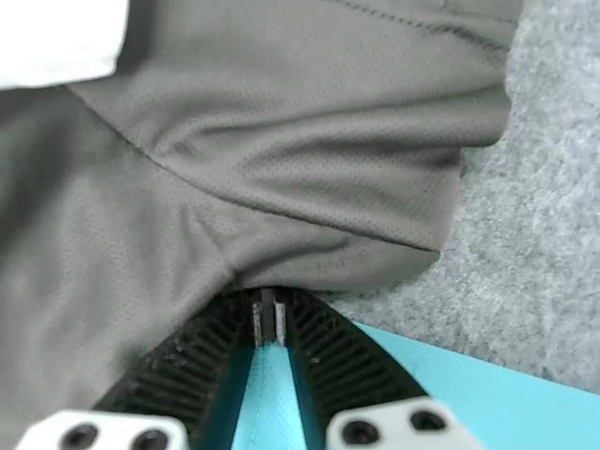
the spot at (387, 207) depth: 0.136 m.
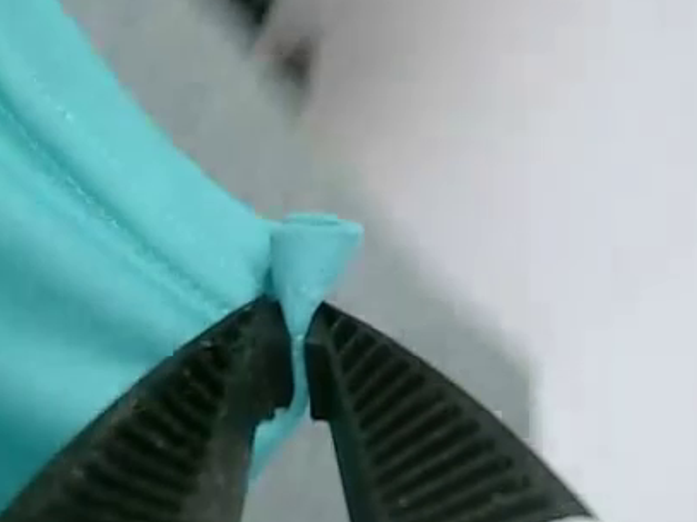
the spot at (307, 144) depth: 0.468 m.
